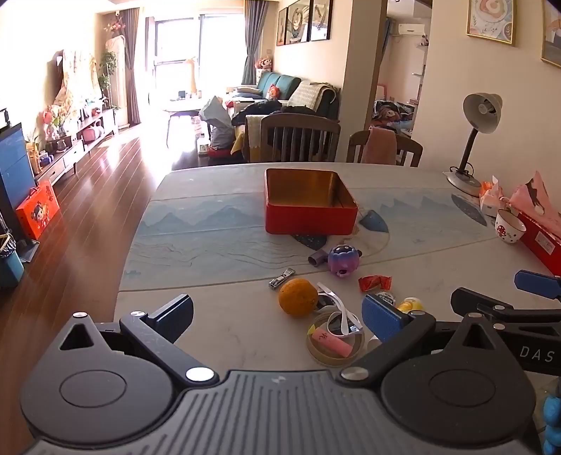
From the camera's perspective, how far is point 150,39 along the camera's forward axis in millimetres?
3400

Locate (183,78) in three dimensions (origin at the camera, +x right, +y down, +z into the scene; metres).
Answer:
(-1.756, -2.734, 4.035)

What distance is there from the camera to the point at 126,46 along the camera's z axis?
10.290ft

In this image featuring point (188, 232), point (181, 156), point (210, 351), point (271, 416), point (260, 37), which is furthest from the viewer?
point (260, 37)

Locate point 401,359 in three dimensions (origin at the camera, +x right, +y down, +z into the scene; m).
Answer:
(0.037, 0.040, 0.067)

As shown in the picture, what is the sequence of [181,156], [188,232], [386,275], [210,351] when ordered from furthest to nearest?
[181,156] > [188,232] > [386,275] > [210,351]

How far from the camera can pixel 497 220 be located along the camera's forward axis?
583mm

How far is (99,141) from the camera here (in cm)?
324.7

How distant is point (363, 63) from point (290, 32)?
1.81 m

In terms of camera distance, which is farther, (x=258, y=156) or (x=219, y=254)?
(x=258, y=156)

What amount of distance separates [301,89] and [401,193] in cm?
215.7

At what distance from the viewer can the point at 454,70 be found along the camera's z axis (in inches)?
36.63

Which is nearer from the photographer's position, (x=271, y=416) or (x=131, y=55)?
(x=271, y=416)

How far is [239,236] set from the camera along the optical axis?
51.4 cm

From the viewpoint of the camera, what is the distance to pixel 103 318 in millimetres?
1087

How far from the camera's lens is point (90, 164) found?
8.779ft

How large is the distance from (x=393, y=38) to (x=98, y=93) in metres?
5.43

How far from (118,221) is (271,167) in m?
1.56

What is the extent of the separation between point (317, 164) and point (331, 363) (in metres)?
0.67

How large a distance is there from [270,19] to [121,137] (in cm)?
327.1

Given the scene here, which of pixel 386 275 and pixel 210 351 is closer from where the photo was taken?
pixel 210 351

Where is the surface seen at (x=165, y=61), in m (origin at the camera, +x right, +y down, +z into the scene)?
(-2.083, -3.065, 3.786)

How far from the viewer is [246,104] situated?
256.5cm
